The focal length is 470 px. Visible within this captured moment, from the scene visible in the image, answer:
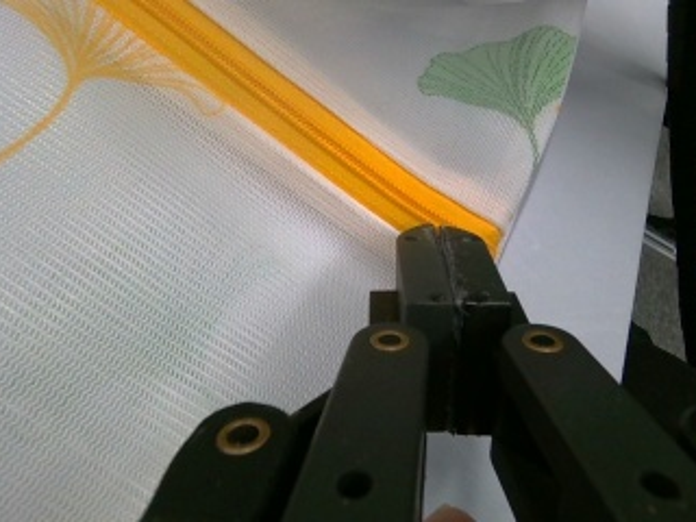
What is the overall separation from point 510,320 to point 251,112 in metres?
0.09

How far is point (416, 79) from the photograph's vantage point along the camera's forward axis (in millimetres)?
144

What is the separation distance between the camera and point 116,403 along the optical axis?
8.6 cm

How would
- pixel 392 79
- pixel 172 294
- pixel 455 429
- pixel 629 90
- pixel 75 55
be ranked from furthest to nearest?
pixel 629 90 → pixel 392 79 → pixel 75 55 → pixel 172 294 → pixel 455 429

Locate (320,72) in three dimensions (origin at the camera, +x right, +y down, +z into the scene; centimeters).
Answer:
(-0.8, -5.4, 13.6)

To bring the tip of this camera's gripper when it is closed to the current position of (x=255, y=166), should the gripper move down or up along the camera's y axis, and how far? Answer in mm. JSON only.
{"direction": "up", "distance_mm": 25}

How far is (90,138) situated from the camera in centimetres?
11.0

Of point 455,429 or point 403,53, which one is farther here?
point 403,53

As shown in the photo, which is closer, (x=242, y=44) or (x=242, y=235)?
(x=242, y=235)

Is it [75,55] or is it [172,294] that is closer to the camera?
[172,294]

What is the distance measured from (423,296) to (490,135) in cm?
8.3

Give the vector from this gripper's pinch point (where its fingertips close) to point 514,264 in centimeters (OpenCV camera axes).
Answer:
(2.4, -0.1, 1.1)

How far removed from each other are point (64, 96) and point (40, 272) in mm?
45

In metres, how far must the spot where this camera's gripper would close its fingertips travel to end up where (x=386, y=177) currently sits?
0.03

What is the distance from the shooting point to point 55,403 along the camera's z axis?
8.5 centimetres

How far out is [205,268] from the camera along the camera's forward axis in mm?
102

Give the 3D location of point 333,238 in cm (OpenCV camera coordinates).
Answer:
(-0.3, -0.5, 11.2)

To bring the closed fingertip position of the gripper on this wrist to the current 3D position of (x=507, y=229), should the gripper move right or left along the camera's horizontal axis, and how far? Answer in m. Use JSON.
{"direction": "right", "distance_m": 0.024}

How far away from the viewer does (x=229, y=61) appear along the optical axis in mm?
129

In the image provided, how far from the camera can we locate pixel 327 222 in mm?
113

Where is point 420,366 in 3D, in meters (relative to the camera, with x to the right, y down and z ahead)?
(0.010, 0.014, 0.063)

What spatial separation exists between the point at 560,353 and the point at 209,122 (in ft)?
0.32

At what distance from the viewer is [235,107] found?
0.403 ft

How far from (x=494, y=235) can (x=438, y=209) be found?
1.7cm

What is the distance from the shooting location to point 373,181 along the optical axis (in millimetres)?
121

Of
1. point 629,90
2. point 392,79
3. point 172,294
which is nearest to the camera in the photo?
point 172,294

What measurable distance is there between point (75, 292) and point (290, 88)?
0.242 ft
